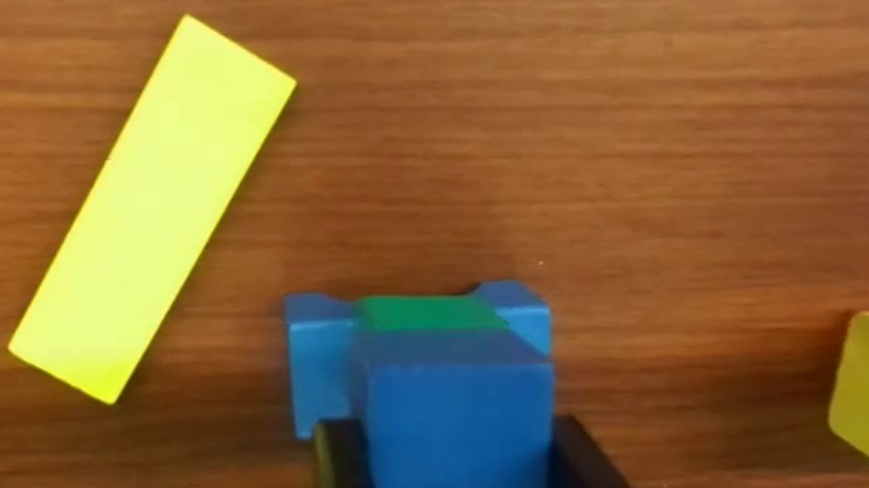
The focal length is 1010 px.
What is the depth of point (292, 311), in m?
0.238
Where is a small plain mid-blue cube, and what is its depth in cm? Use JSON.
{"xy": [451, 385], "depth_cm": 16.2}
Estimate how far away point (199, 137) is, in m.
0.227
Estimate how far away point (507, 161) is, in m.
0.246
